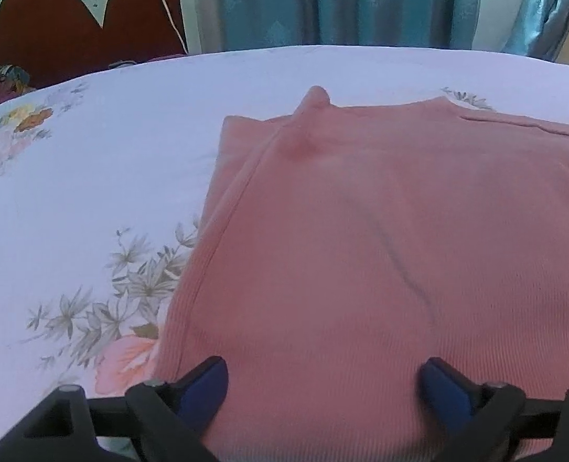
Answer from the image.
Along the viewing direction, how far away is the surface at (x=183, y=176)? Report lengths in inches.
Approx. 10.7 in
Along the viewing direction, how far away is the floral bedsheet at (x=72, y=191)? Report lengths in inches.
Approx. 11.0 in
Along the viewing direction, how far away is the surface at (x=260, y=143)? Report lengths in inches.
Approx. 10.6 in
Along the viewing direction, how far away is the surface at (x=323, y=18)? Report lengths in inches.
Approx. 46.2 in
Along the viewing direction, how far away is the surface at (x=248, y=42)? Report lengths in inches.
Approx. 49.5 in
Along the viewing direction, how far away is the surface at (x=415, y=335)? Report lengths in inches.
Approx. 5.8 in
